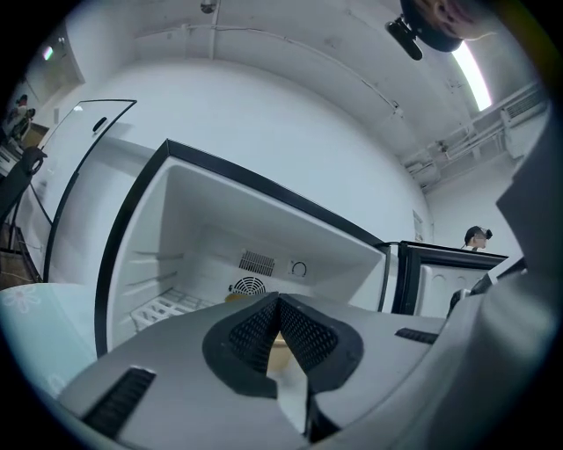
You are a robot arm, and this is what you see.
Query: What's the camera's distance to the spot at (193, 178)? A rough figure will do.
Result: Maybe 0.13 meters.
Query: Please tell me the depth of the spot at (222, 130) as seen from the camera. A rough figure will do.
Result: Approximately 0.67 meters.
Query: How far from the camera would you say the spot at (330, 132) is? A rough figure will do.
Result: It's 1.05 meters away.
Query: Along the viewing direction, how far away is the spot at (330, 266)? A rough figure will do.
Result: I'd estimate 0.33 meters.
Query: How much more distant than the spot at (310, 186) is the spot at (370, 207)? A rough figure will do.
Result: Just about 0.14 meters.
